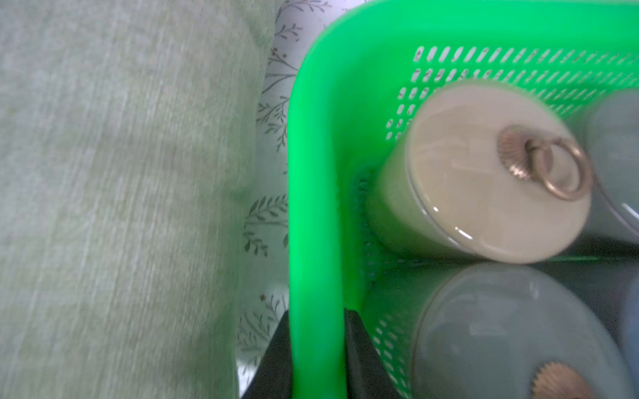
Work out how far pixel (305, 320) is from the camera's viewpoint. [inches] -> 3.0in
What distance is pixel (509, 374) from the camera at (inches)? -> 3.0in
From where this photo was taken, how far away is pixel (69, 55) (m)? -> 0.068m
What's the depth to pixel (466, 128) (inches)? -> 3.8in
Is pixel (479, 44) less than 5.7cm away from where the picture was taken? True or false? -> False
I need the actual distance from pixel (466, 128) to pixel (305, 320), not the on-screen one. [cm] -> 9.6cm
